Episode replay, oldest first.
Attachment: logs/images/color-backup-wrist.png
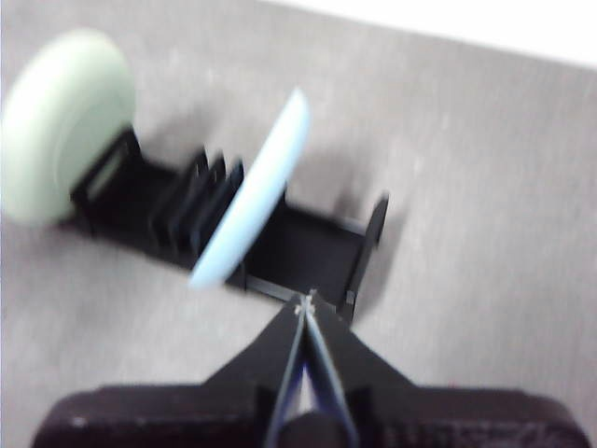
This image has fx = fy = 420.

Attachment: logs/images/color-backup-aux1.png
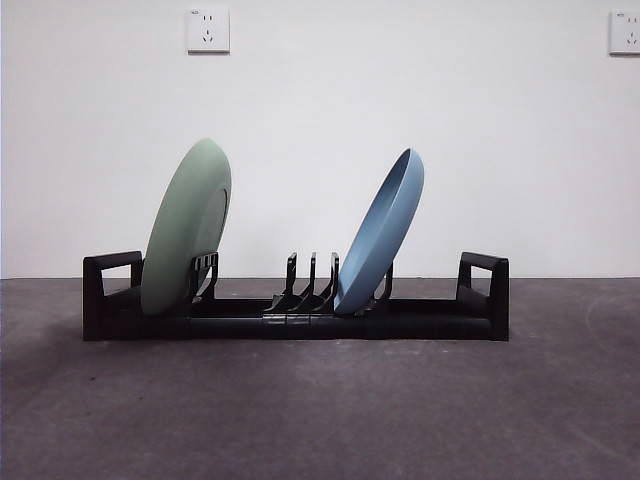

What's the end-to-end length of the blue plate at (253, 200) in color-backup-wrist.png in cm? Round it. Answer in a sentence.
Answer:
The true length of the blue plate at (253, 200) in color-backup-wrist.png, not its pixel size, is 17 cm.
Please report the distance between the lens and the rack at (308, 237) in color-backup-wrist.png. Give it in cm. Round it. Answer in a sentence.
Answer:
The depth of the rack at (308, 237) in color-backup-wrist.png is 48 cm.
